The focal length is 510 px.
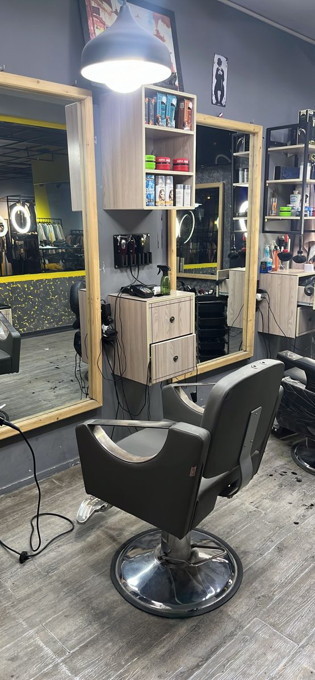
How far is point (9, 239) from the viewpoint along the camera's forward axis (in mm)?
2635

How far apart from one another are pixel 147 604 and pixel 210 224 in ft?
8.26

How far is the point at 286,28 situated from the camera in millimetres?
3965

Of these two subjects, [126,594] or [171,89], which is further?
[171,89]

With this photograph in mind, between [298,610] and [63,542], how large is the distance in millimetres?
1094

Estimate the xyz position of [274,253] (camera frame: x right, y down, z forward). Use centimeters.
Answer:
(99, -73, 427)

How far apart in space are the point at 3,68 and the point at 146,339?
155 centimetres

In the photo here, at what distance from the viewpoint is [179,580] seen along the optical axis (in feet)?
7.03

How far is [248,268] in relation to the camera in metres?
4.12

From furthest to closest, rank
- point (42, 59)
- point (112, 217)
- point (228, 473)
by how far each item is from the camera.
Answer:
1. point (112, 217)
2. point (42, 59)
3. point (228, 473)

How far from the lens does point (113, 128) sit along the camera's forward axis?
2.82 meters

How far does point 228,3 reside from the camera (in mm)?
3480

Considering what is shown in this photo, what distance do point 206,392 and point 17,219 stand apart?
2020mm

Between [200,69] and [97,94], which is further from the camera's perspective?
[200,69]

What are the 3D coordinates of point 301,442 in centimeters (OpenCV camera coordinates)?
(99, 71, 350)

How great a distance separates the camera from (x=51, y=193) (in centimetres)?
275

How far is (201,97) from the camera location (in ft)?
11.1

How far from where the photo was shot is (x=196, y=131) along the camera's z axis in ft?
10.4

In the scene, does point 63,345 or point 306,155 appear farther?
point 306,155

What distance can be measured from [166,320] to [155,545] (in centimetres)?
127

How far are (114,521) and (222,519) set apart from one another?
1.82 feet

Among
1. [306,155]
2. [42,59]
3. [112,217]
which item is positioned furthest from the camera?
[306,155]

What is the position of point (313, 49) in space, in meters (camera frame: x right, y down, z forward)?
(1.33, -2.49, 4.34)
